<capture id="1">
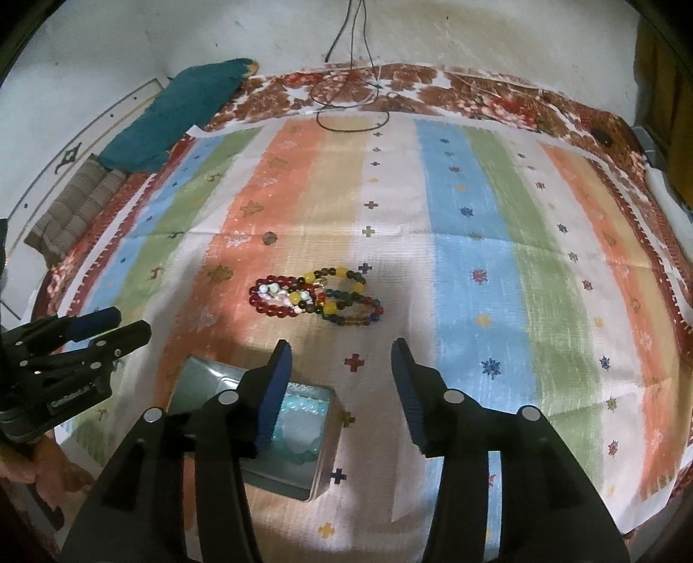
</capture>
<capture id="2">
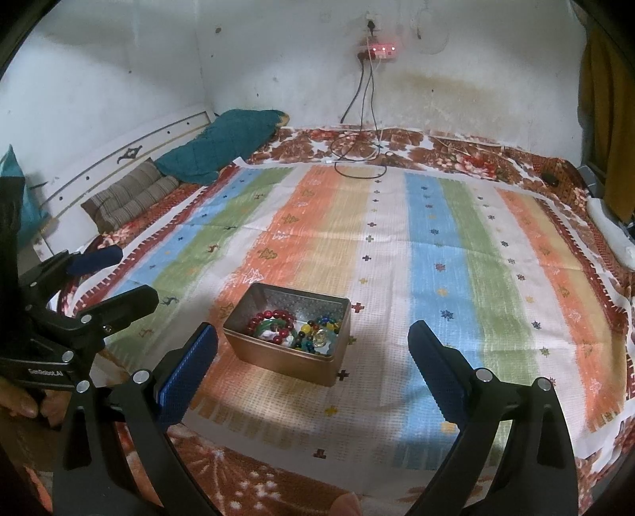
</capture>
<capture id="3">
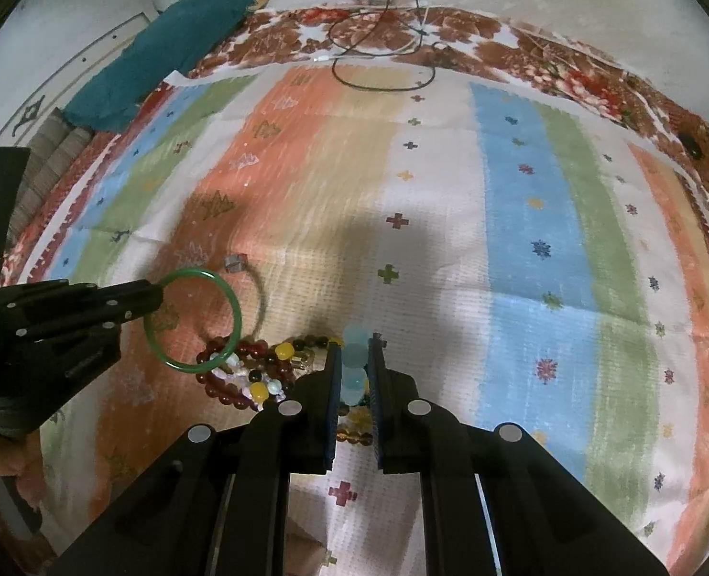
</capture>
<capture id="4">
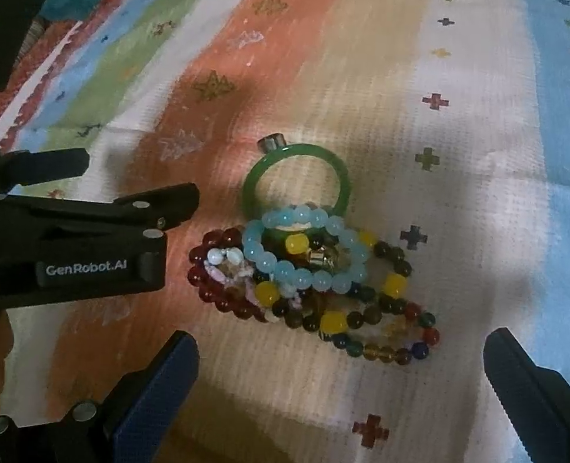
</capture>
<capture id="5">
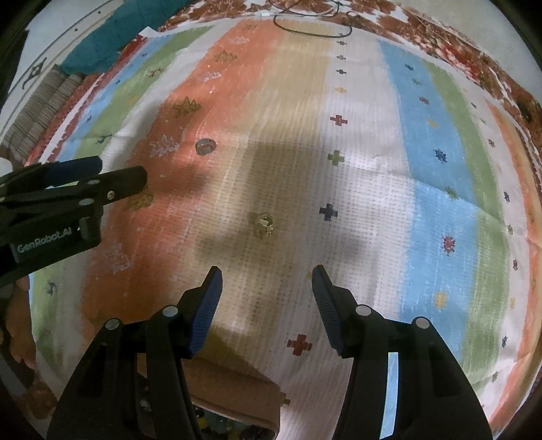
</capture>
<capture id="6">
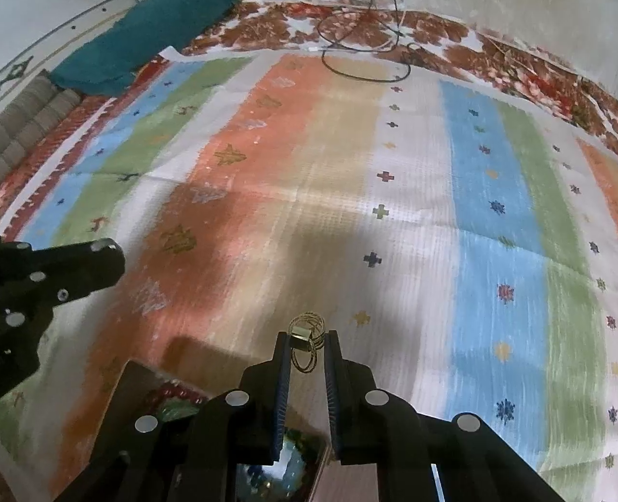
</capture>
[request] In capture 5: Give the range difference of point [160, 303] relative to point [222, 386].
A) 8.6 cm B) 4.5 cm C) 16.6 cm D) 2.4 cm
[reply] D)
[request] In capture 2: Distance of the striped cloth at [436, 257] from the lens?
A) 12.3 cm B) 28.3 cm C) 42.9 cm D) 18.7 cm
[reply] C)
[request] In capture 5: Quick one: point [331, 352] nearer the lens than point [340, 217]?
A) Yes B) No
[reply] A)
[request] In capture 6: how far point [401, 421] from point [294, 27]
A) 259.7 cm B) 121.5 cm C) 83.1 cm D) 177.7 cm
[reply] C)
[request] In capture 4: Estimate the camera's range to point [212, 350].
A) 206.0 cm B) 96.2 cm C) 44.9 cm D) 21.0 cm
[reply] D)
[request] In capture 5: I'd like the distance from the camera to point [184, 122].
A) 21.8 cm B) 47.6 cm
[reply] A)
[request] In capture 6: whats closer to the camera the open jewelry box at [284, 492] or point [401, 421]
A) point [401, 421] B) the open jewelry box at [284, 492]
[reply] A)
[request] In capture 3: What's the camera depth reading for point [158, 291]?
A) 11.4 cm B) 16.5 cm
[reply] B)
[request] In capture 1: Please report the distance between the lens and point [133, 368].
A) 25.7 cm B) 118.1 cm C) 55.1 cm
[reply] A)
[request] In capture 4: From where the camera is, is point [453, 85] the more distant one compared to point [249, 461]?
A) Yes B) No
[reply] A)
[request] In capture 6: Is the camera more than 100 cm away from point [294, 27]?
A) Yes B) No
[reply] B)
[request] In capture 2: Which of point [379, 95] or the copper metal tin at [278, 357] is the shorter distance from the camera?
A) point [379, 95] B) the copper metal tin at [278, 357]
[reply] B)
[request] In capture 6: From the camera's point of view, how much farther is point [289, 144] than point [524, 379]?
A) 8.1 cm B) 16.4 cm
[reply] B)
